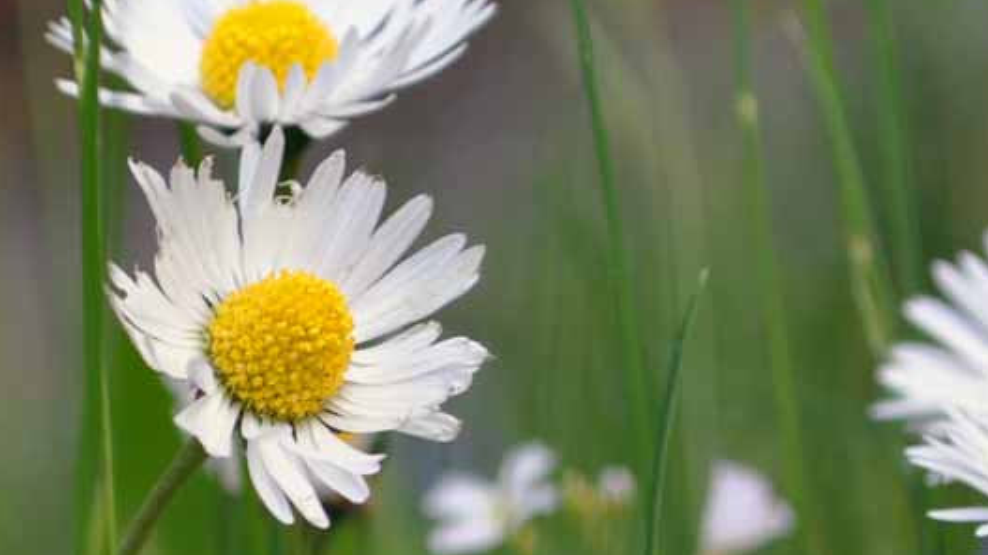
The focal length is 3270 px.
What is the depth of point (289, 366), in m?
0.16
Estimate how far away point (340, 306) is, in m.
0.17
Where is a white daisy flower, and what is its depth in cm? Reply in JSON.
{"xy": [280, 25], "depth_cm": 17.9}
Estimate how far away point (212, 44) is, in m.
0.18
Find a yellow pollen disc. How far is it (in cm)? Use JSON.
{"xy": [282, 344], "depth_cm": 16.2}
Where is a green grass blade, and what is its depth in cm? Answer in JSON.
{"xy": [606, 188], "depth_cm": 17.2}
